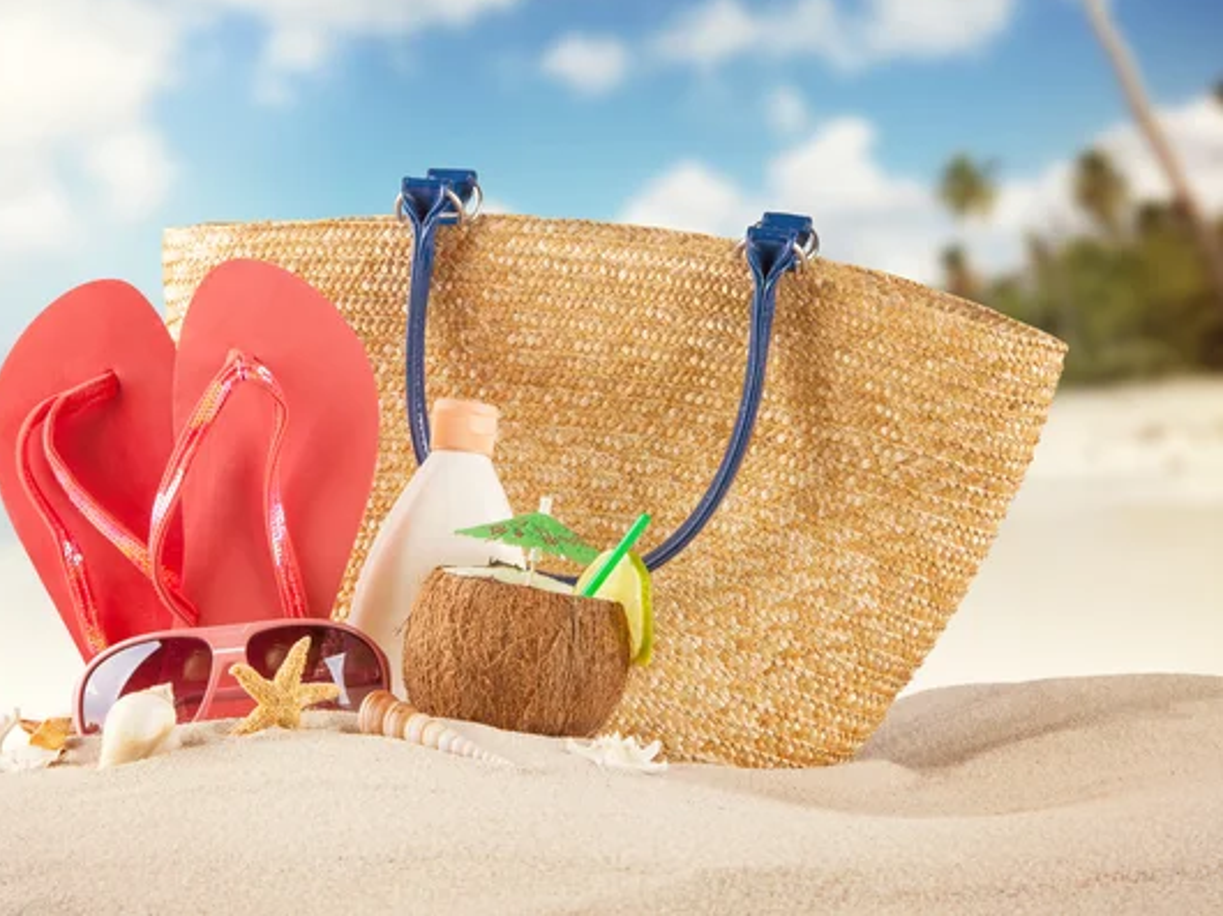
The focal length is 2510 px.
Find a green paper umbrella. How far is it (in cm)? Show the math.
Pixel: (536, 536)
Endpoints: (458, 529), (596, 550)
Size in the image = sqrt((596 - 458)**2 + (550 - 529)**2) = 140 px
Actual size ~ 6.4 cm
Distance = focal length * actual size / size in the image = 2510 * 6.4 / 140 = 114.7 cm
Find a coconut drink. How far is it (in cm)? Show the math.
Pixel: (527, 635)
Endpoints: (404, 665), (649, 607)
Size in the image = sqrt((649 - 404)**2 + (665 - 607)**2) = 252 px
Actual size ~ 11.1 cm
Distance = focal length * actual size / size in the image = 2510 * 11.1 / 252 = 110.6 cm
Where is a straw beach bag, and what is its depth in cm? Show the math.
Pixel: (698, 434)
Endpoints: (192, 227), (968, 573)
Size in the image = sqrt((968 - 192)**2 + (573 - 227)**2) = 850 px
Actual size ~ 44.2 cm
Distance = focal length * actual size / size in the image = 2510 * 44.2 / 850 = 130.5 cm
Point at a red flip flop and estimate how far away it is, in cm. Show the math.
Pixel: (91, 458)
Endpoints: (81, 287), (95, 651)
Size in the image = sqrt((95 - 81)**2 + (651 - 287)**2) = 364 px
Actual size ~ 18.9 cm
Distance = focal length * actual size / size in the image = 2510 * 18.9 / 364 = 130.3 cm
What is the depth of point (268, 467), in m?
1.225
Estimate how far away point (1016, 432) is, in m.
1.297
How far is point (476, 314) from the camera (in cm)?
136.6
